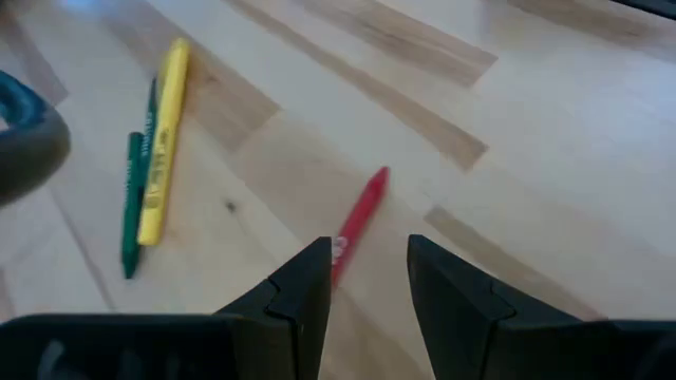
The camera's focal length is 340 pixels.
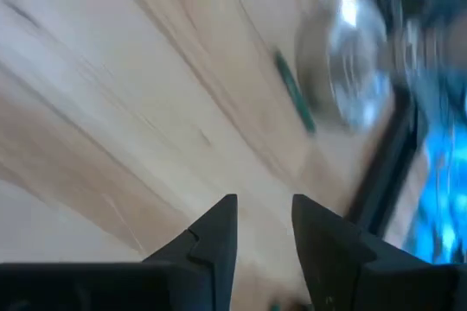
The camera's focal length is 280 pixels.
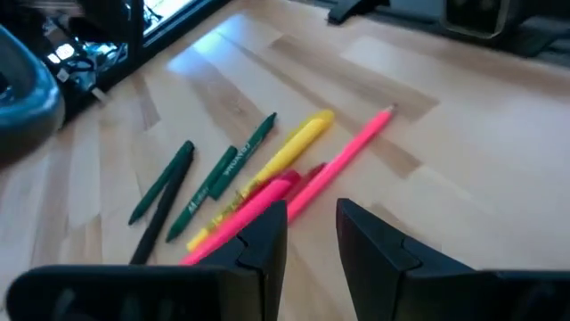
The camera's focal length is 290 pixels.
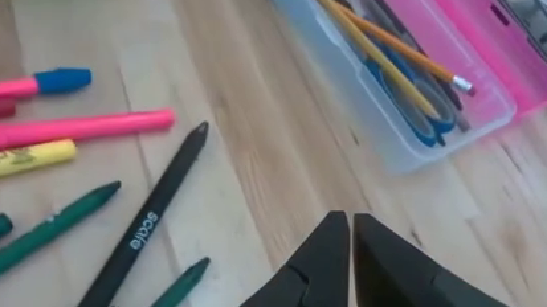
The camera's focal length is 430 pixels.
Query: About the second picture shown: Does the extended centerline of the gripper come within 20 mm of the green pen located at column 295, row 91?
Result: No
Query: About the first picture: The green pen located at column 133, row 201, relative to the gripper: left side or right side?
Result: Left
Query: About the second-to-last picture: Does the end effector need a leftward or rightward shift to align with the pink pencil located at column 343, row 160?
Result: Right
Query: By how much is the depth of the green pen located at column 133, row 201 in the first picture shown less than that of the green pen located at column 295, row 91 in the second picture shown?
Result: 81 mm
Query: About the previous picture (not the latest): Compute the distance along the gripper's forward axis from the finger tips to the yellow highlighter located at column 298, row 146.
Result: 100 mm
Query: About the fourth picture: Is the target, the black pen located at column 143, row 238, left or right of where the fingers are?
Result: Left
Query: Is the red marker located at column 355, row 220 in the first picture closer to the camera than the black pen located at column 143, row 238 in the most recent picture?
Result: Yes
